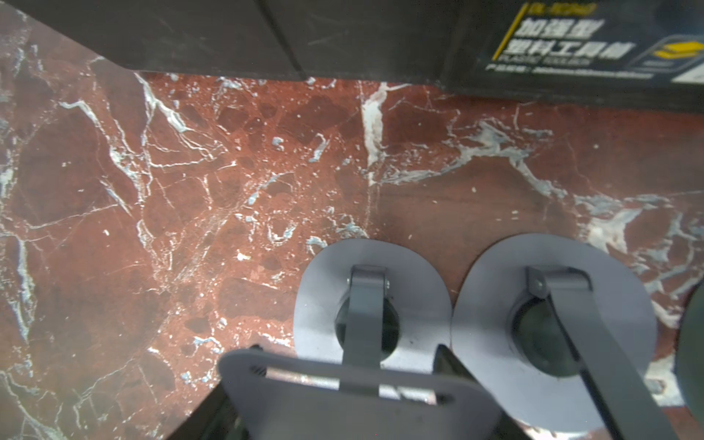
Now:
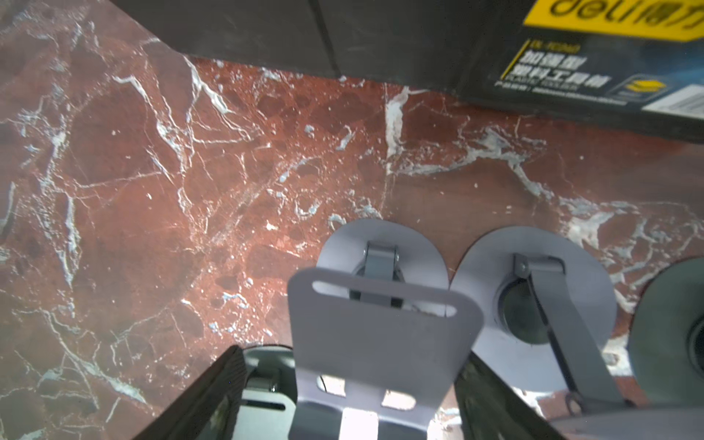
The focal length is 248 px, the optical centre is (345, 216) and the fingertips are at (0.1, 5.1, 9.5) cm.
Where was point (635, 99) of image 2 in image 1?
[665, 70]
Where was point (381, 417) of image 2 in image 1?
out of view
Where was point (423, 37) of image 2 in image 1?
[393, 16]
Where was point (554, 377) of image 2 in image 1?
[587, 414]
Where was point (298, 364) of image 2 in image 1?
out of view
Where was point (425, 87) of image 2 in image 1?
[405, 81]
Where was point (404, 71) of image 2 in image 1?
[379, 63]
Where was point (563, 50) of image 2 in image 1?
[571, 12]
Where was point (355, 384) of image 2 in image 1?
out of view
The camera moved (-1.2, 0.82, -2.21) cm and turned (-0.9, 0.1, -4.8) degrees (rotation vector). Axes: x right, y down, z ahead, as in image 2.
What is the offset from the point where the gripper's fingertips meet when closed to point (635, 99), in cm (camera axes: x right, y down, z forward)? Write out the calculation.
Same point in image 1: (665, 70)
Lens distortion: small
Without the rotation = (665, 70) rotated by (0.9, -0.1, 4.8) degrees = (678, 93)
Shift in x = 678 − 635 = 43 px
Pixels from centre = 678 − 345 = 333 px
Depth = (focal length × move right − pixels from centre × move ahead) / shift = (248 × (-1.2) − 333 × (-2.21)) / 43 = (-297.6 − (-735.93)) / 43 = 438.33 / 43 = 10.2 cm
Right of the camera ≈ 12.0 cm
Down from the camera ≈ -4.5 cm
Offset = (right, down, depth) − fingertips = (12.0, -4.5, 10.2) − (0.1, 5.1, 9.5) = (11.9, -9.6, 0.7) cm
Would closing now pinch that exact spot? no
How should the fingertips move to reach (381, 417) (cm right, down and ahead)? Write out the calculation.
Same point in image 1: out of view, so can't triangulate
Depth ≈ 10.6 cm
Right of the camera ≈ 1.5 cm
Down from the camera ≈ 8.0 cm
Offset = (right, down, depth) − fingertips = (1.5, 8.0, 10.6) − (0.1, 5.1, 9.5) = (1.4, 2.9, 1.1) cm
Would closing now pinch that exact spot? no
